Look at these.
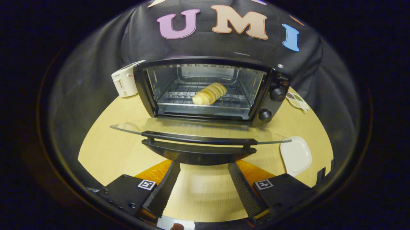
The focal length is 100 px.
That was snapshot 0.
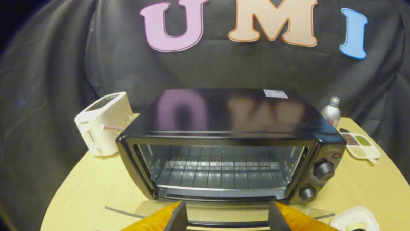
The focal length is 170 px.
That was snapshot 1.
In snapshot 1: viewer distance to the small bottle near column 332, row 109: 15 inches
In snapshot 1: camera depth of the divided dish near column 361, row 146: 15 inches
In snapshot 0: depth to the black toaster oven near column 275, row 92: 7 inches
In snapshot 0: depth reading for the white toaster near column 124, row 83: 13 inches
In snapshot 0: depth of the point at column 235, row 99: 13 inches
